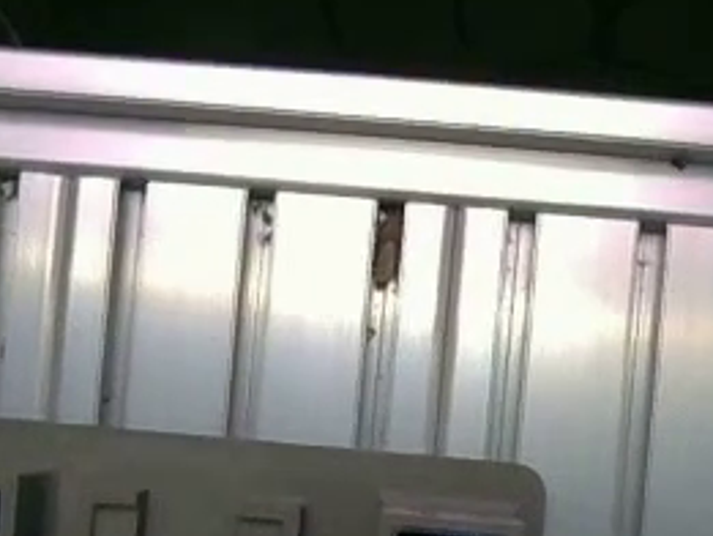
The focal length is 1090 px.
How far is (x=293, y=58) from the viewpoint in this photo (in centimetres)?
122.5

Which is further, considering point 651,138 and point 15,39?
point 15,39

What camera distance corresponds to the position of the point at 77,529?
12.24 inches

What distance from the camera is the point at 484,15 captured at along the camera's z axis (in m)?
1.21

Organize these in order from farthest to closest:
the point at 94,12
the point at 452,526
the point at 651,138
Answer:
the point at 94,12 > the point at 651,138 > the point at 452,526

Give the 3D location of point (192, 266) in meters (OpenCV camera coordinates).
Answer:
(-0.050, 0.000, 0.339)

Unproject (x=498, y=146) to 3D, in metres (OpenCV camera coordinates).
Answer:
(0.044, -0.037, 0.340)

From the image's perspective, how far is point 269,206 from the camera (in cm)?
34.5

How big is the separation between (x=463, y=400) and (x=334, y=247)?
0.06 m

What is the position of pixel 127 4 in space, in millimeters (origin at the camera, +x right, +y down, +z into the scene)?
(-251, -286, 1247)

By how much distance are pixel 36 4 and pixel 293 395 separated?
1036 millimetres

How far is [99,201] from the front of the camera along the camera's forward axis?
1.125ft

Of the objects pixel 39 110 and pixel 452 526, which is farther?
pixel 39 110

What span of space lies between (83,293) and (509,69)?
0.93m

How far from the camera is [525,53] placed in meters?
1.20

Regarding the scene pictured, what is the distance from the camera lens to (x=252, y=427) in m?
0.33

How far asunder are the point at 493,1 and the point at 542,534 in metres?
0.97

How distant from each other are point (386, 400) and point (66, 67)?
14.3 centimetres

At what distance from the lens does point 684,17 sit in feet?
3.92

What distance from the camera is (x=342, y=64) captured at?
48.01 inches

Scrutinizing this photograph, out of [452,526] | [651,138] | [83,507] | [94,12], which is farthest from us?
[94,12]

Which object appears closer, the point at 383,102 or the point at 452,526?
the point at 452,526

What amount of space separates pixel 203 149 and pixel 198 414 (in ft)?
0.27
